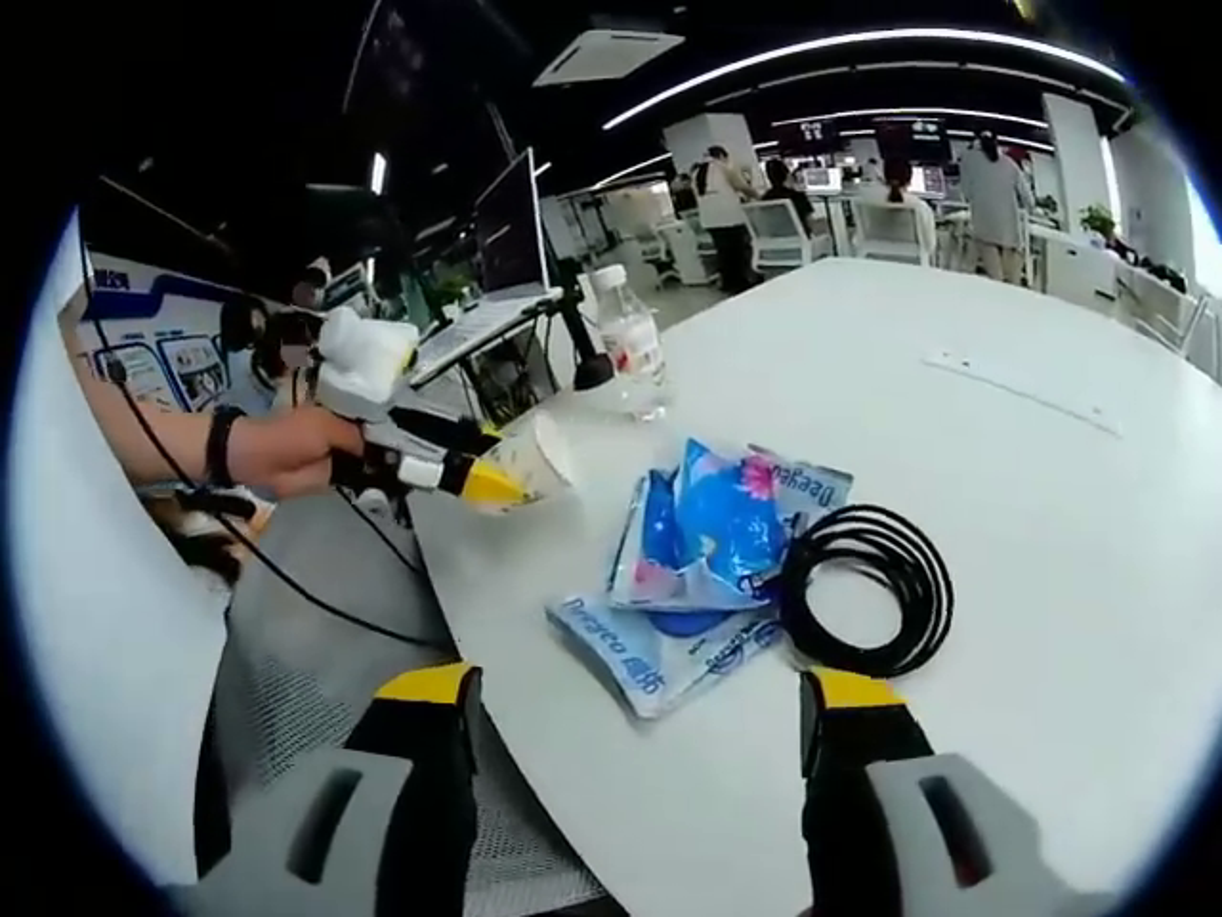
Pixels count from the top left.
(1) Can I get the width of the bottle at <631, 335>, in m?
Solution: ~0.059 metres
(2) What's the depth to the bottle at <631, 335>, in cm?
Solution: ~39.6 centimetres
